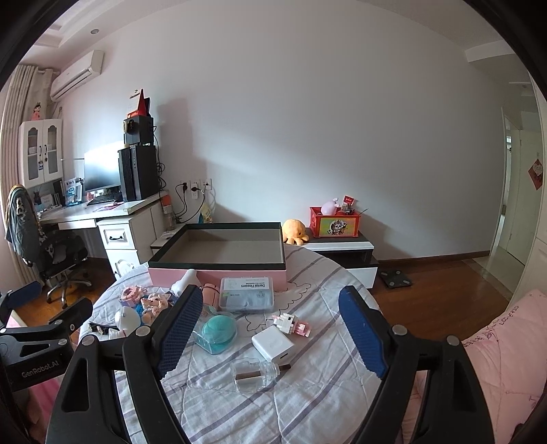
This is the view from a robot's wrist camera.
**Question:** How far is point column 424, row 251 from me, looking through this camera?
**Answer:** 1.680 metres

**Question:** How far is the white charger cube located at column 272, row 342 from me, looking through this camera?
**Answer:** 0.252 metres

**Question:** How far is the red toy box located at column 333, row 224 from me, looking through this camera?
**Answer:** 1.376 metres

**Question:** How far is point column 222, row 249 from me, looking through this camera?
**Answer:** 0.551 metres

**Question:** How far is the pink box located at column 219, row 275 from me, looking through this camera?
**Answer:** 0.376 metres

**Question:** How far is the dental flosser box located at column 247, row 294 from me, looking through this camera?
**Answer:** 0.331 metres

